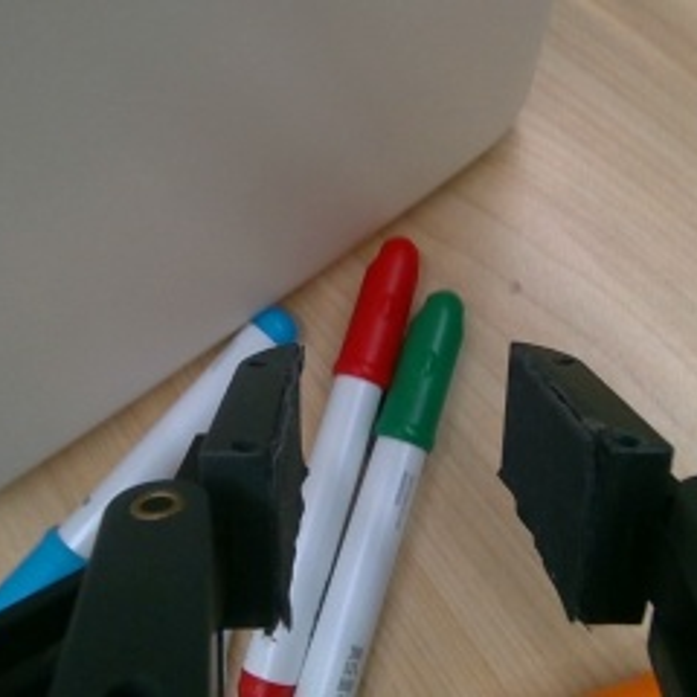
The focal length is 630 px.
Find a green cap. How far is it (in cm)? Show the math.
Location: (434, 332)
Endpoints: (403, 439), (451, 295)
Apparent size = √((451 − 403)² + (439 − 295)²) = 152 px
Actual size ≈ 4.4 cm
Distance = focal length × actual size / apparent size = 630 × 4.4 / 152 = 18.2 cm
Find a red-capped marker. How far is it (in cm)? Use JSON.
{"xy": [367, 361], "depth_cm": 18.0}
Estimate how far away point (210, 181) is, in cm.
12.8
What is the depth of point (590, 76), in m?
0.22
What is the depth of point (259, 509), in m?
0.07
